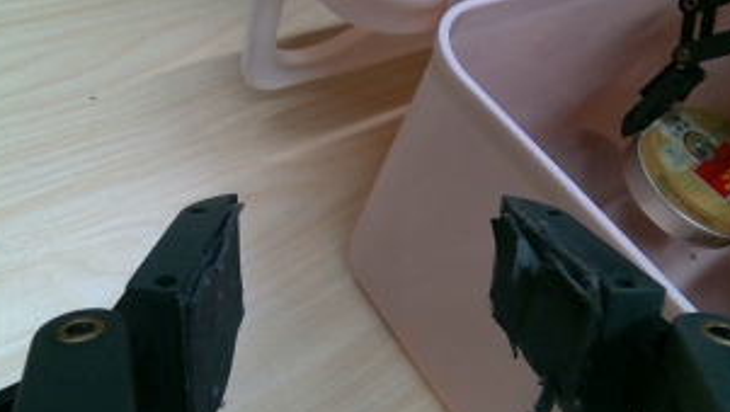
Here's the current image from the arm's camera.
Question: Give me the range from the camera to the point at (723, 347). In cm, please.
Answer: Close to 6.6 cm.

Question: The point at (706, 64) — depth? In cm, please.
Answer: 28.4 cm or so.

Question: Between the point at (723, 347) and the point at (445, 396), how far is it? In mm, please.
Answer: They're about 157 mm apart.

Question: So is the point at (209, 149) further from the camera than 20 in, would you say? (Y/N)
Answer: N

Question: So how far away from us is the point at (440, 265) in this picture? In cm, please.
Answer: Its depth is about 18.0 cm.

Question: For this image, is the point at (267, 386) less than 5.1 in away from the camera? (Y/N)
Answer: N

